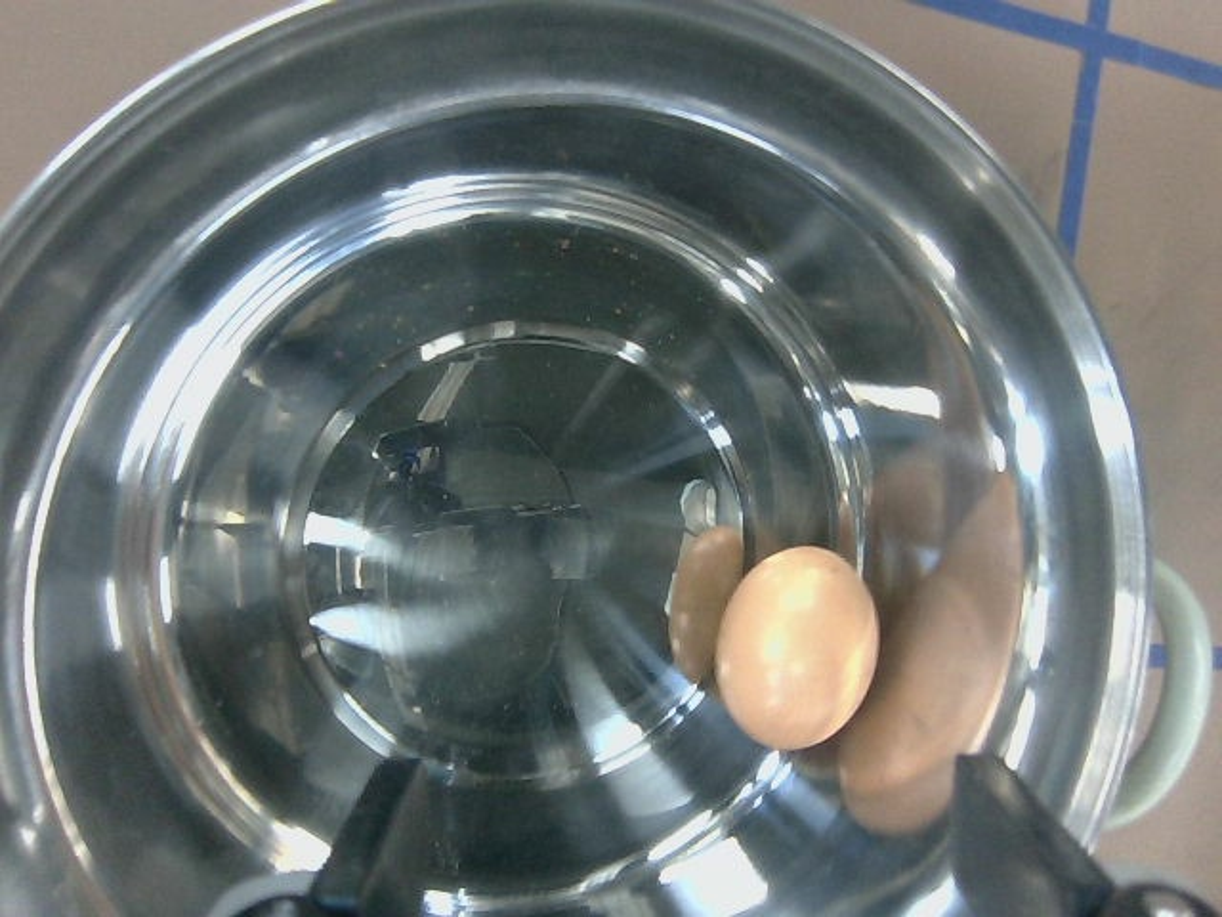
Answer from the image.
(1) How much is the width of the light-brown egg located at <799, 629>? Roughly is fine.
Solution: roughly 4 cm
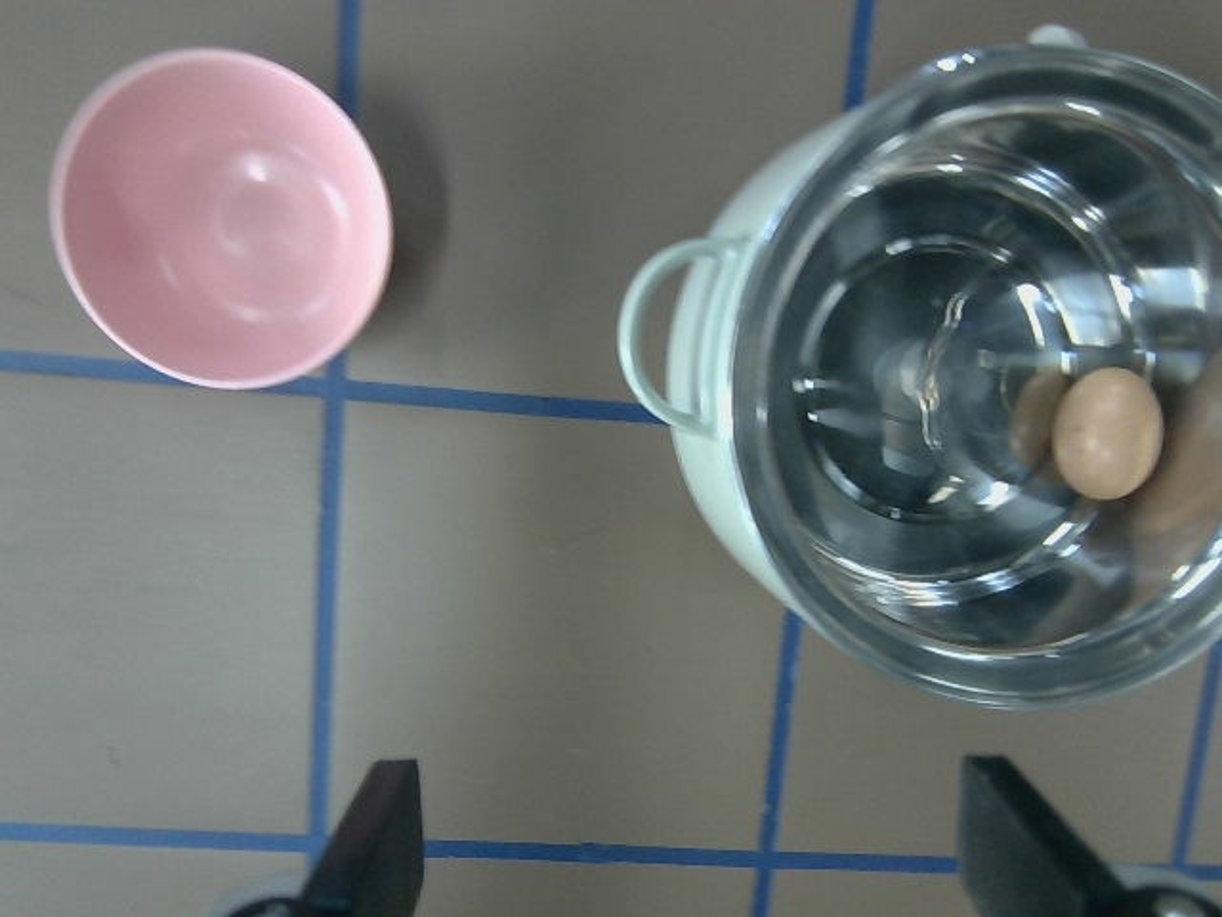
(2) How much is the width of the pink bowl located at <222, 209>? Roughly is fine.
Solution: roughly 13 cm
